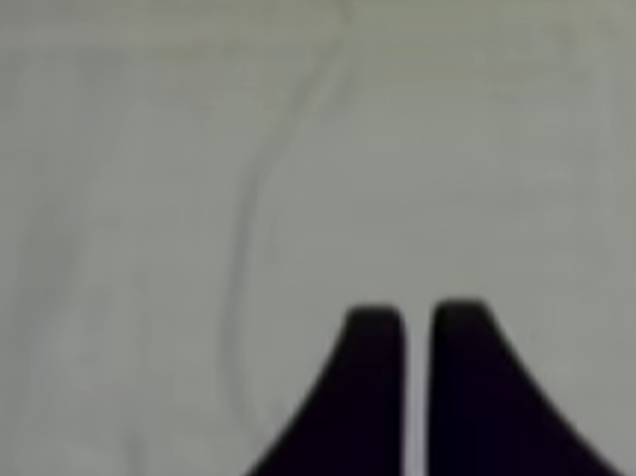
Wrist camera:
Could you estimate how far point 533,7 is from the camera? A rough figure will do.
Answer: About 34 cm.
the depth at point 530,149? A rough figure will do.
Answer: Estimated at 32 cm.
Distance of point 57,202 relative to point 530,149? A rough figure will do.
Answer: Around 13 cm.
Guess how far point 593,276 is from the lens. A rough figure will do.
Answer: 30 cm or so.
How far away from the viewer does point 439,214 sit? A rough figure will do.
Answer: Depth: 31 cm.
Estimate the camera's range to point 57,202. A rough figure will do.
Answer: I'd say 32 cm.
Estimate the distance between the camera and point 418,96. A rough figure will do.
Answer: Approximately 33 cm.
How far away does point 122,282 sit from the point where this was shot? A rough figure will do.
Answer: Estimated at 30 cm.
